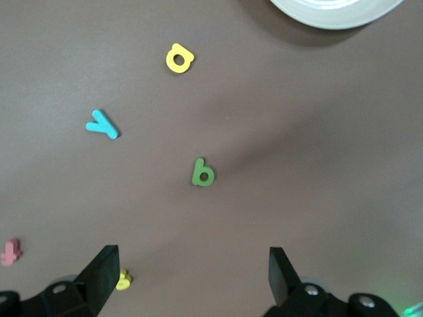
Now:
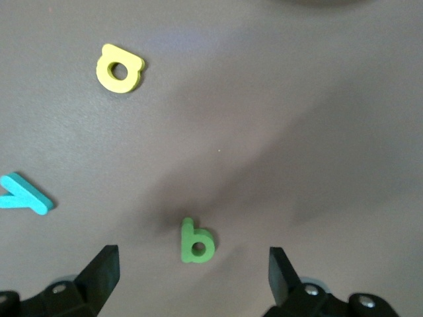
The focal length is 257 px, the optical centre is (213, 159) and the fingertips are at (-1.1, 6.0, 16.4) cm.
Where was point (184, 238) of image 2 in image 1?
[196, 168]
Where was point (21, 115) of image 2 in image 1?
[113, 75]
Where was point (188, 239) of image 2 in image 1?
[198, 169]
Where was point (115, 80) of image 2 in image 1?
[176, 64]
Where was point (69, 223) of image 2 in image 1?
[126, 147]
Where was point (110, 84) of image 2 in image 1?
[172, 67]
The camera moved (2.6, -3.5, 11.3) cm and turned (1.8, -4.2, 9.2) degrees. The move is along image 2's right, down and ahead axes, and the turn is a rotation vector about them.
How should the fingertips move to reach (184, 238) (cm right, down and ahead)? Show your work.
Match in image 1: (196, 168)
Lens distortion: small
With the camera's turn undone = (196, 168) rotated by (-1.8, 4.2, -9.2) degrees = (217, 177)
Parallax in y = 177 − 238 = -61 px
Pixels from centre = 177 − 159 = 18 px
Depth = (focal length × move down − pixels from centre × move ahead) ÷ parallax = (257 × (-3.5) − 18 × 11.3) ÷ (-61) = (-899.5 − 203.4) ÷ (-61) = -1102.9 ÷ (-61) = 18.1 cm
Right of the camera = (x − centre x) × depth ÷ focal length = (184 − 213) × 18.1 ÷ 257 = -2.0 cm
Down from the camera = (y − centre y) × depth ÷ focal length = (238 − 159) × 18.1 ÷ 257 = 5.6 cm
From the fingertips = (right, down, depth) − fingertips = (-2.0, 5.6, 18.1) − (-1.1, 6.0, 16.4) = (-0.9, -0.4, 1.7) cm
Between the fingers? no
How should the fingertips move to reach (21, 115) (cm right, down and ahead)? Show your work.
Match in image 1: (113, 75)
Lens distortion: small
With the camera's turn undone = (113, 75) rotated by (-1.8, 4.2, -9.2) degrees = (124, 101)
Parallax in x = 124 − 21 = 103 px
Pixels from centre = 124 − 213 = -89 px
Depth = (focal length × move right − pixels from centre × move ahead) ÷ parallax = (257 × 2.6 − (-89) × 11.3) ÷ 103 = (668.2 − (-1005.7)) ÷ 103 = 1673.9 ÷ 103 = 16.3 cm
Right of the camera = (x − centre x) × depth ÷ focal length = (21 − 213) × 16.3 ÷ 257 = -12.2 cm
Down from the camera = (y − centre y) × depth ÷ focal length = (115 − 159) × 16.3 ÷ 257 = -2.8 cm
From the fingertips = (right, down, depth) − fingertips = (-12.2, -2.8, 16.3) − (-1.1, 6.0, 16.4) = (-11.1, -8.8, -0.1) cm
Between the fingers? no
